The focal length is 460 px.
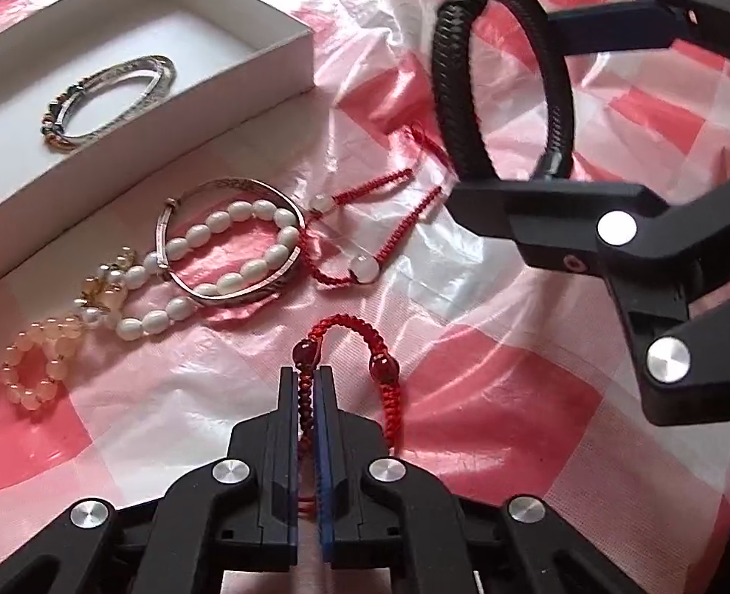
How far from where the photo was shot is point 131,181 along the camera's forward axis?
0.18m

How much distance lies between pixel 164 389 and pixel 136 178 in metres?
0.10

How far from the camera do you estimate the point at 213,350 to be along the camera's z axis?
0.476 feet

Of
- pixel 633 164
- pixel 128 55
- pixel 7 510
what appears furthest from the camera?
pixel 128 55

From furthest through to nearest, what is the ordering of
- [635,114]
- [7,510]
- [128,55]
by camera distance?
1. [128,55]
2. [635,114]
3. [7,510]

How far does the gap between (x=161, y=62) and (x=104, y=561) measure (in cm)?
26.0

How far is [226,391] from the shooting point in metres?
0.14

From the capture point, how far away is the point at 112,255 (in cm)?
16.2

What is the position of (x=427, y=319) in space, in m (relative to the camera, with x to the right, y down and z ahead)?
(0.020, 0.007, 0.147)

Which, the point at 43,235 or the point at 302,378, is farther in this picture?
the point at 43,235

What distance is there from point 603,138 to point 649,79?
0.333 ft

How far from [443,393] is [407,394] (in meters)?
0.01

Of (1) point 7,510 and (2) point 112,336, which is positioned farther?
(2) point 112,336

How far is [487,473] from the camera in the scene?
4.14 inches

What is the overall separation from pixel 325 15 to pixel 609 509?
0.921 ft

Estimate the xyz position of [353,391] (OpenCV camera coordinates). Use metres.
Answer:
(-0.003, 0.028, 0.133)

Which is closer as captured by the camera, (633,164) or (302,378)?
(302,378)

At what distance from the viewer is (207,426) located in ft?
0.42

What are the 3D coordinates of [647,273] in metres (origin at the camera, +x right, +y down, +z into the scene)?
(0.051, -0.003, 0.070)

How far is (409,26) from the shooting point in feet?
0.74

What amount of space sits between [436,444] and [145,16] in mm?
322

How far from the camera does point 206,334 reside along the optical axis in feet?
0.49

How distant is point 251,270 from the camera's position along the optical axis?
159 mm
